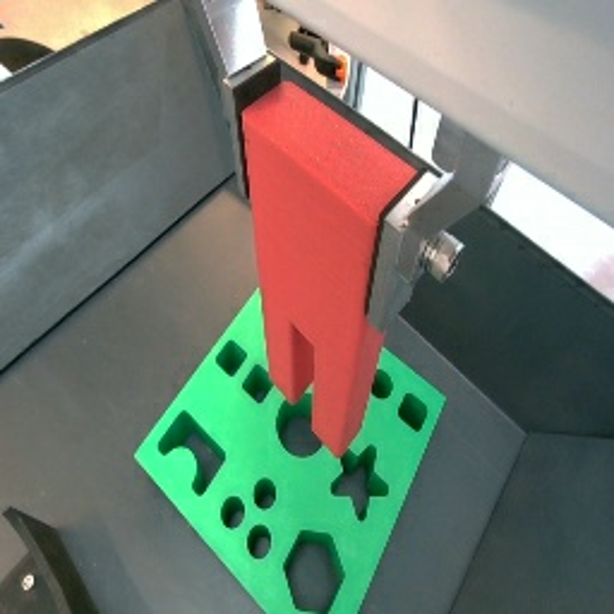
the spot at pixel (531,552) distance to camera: 0.348 m
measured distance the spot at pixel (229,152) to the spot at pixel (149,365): 0.286 m
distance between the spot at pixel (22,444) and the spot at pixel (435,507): 0.457 m
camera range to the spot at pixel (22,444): 0.414 m
